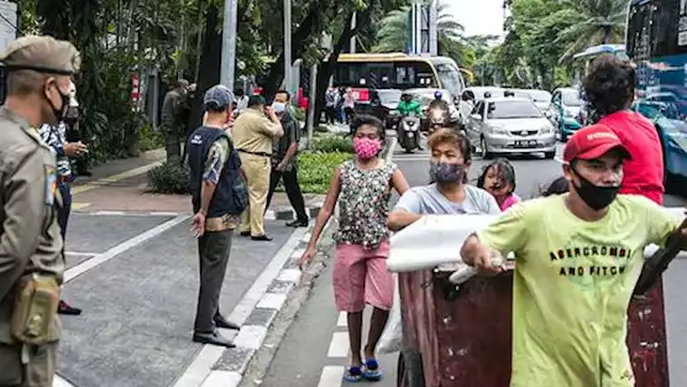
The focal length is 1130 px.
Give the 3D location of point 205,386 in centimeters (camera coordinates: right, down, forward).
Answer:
(-81, 113, 657)

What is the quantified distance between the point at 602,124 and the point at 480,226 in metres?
1.31

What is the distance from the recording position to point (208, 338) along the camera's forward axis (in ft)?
25.1

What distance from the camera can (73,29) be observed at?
67.7 ft

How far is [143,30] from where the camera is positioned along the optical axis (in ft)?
77.7

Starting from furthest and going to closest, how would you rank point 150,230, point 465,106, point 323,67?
point 323,67 > point 465,106 > point 150,230

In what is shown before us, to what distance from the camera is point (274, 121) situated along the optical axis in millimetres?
12797

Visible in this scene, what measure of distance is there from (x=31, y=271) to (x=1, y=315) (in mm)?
163

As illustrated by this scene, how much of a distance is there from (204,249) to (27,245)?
4302 millimetres

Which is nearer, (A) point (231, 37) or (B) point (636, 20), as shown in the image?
(A) point (231, 37)

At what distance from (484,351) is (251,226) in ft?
27.7

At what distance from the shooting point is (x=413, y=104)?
3125 centimetres

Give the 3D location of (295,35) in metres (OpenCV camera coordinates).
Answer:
(-1.04, -3.41, 24.42)

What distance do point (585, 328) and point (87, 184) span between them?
15270mm

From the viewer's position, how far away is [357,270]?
6722mm

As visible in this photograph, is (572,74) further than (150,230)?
Yes

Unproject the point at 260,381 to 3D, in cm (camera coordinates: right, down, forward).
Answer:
(-52, 117, 705)

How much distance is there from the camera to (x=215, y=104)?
767 centimetres

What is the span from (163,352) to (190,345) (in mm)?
295

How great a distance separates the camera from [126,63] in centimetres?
2220

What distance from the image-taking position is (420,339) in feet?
16.4

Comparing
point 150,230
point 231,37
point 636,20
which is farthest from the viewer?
point 636,20

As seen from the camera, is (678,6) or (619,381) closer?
(619,381)
